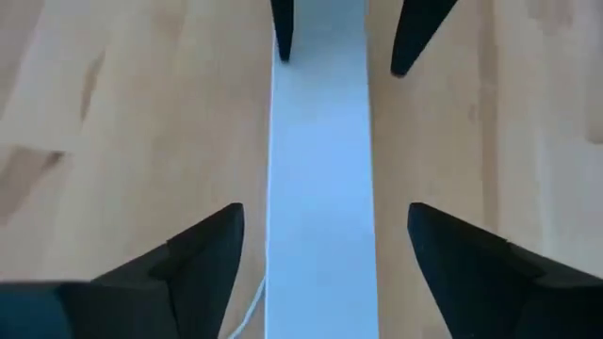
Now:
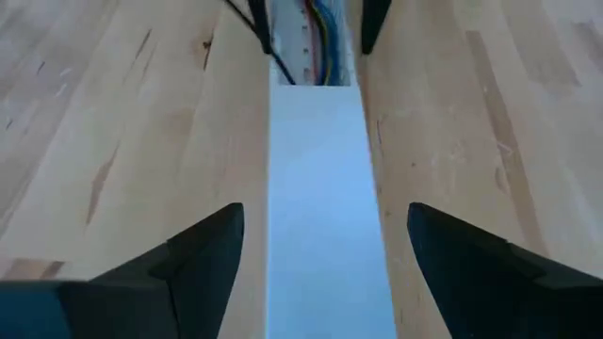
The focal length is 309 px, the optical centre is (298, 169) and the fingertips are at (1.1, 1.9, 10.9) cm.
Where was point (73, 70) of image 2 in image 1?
out of view
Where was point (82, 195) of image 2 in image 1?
[73, 93]
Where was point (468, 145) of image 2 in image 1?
[452, 80]
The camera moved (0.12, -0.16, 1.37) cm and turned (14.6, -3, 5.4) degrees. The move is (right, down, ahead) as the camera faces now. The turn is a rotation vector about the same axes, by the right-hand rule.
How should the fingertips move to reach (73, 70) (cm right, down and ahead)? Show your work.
Same point in image 1: out of view, so can't triangulate
Depth by eye ≈ 22.5 cm
Right of the camera ≈ -16.6 cm
Down from the camera ≈ -7.4 cm
From the fingertips = (right, down, depth) - fingertips = (-16.6, -7.4, 22.5) - (1.1, 1.9, 10.9) = (-17.7, -9.3, 11.6) cm
Between the fingers? no
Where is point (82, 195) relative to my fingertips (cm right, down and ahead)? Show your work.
Same point in image 1: (73, 93)
Lens distortion: small
Corrected for the turn = (73, 93) rotated by (-14.6, 3, -5.4) degrees = (99, 194)
Disparity in x = 99 - 82 = 17 px
Pixels from centre = 99 - 298 = -199 px
Depth = (focal length * move right - pixels from centre * move ahead) / disparity = (309 * 0.12 - (-199) * 1.37) / 17 = (37.08 - (-272.63)) / 17 = 309.71 / 17 = 18.2 cm
Right of the camera ≈ -12.9 cm
Down from the camera ≈ 1.5 cm
From the fingertips = (right, down, depth) - fingertips = (-12.9, 1.5, 18.2) - (1.1, 1.9, 10.9) = (-14.0, -0.4, 7.3) cm
Between the fingers? no
